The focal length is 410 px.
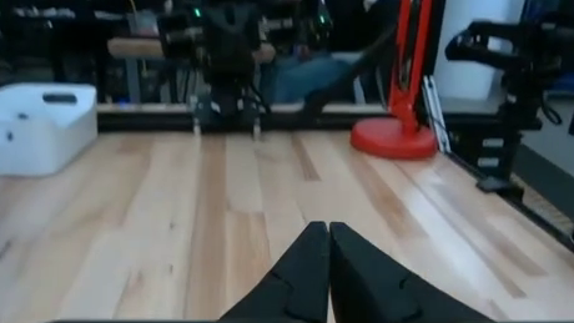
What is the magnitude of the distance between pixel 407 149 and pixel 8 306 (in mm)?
543

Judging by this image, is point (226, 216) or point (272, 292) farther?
point (226, 216)

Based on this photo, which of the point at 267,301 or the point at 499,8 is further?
the point at 499,8

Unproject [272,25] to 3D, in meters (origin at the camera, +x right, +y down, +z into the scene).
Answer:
(-0.020, -0.188, 0.563)

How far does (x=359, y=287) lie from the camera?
7.3 cm

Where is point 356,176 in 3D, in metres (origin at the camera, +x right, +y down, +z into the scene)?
(0.100, 0.022, 0.582)

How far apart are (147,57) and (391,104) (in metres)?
1.477

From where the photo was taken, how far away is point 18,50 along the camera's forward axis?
403.4 cm

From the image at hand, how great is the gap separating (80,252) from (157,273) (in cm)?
8.6

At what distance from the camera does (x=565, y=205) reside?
2.346 m

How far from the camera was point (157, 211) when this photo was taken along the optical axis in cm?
46.8

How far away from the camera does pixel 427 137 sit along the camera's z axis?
26.79 inches

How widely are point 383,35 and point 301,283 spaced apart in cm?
71.4

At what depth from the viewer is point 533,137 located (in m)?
3.522

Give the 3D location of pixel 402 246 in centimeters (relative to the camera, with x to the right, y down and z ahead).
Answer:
(12.1, 8.9, 42.1)

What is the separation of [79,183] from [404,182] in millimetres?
439

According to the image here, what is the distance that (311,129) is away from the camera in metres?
0.766

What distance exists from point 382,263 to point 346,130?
0.711 m

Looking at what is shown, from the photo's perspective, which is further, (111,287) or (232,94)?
(232,94)

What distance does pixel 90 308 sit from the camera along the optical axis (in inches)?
12.62

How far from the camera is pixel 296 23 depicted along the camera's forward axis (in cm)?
55.9

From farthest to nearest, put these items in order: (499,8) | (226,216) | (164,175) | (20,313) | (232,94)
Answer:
(499,8) → (232,94) → (164,175) → (226,216) → (20,313)

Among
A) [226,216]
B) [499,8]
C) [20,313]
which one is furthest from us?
[499,8]
